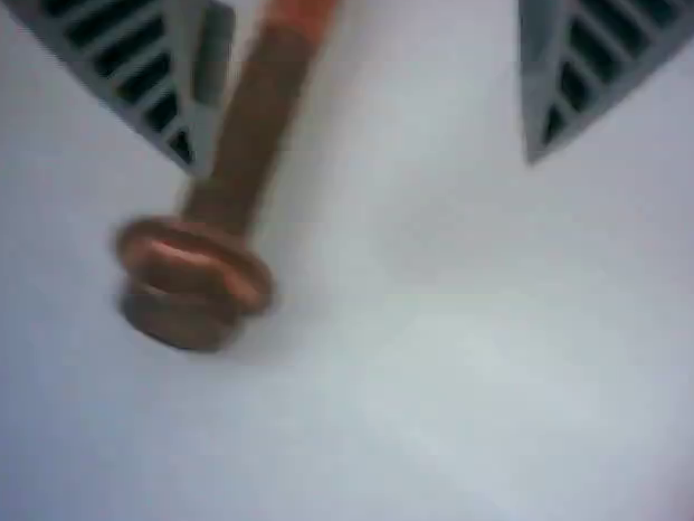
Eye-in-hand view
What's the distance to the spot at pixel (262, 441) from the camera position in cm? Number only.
20.7

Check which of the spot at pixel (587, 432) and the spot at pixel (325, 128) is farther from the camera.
spot at pixel (587, 432)

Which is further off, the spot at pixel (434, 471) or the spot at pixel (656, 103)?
spot at pixel (434, 471)

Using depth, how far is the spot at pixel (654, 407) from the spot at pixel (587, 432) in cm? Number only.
2.6

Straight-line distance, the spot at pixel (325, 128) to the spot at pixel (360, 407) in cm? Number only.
10.7

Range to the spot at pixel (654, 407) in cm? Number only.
18.8

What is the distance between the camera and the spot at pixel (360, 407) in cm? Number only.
19.8

